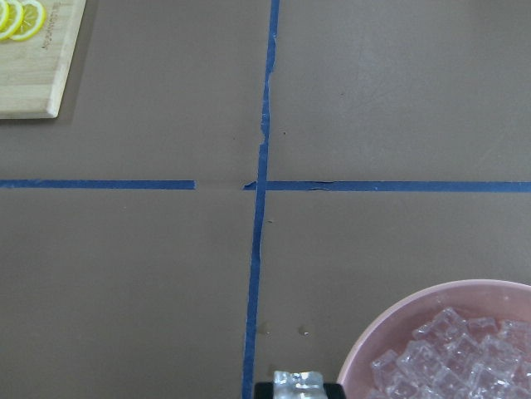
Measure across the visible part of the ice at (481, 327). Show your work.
True size ≈ 2.0 cm
Edge pixels: (470, 332), (496, 323)
Size in pixels = √((496 − 470)² + (332 − 323)²) = 28 px
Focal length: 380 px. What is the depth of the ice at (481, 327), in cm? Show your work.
Depth = focal length × true size ÷ size in pixels = 380 × 2.0 ÷ 28 = 27.1 cm
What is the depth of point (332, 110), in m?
0.41
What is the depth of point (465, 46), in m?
0.40
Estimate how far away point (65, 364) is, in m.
0.38
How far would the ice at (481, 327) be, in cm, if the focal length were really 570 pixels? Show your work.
Depth = focal length × true size ÷ size in pixels = 570 × 2.0 ÷ 28 = 40.7 cm
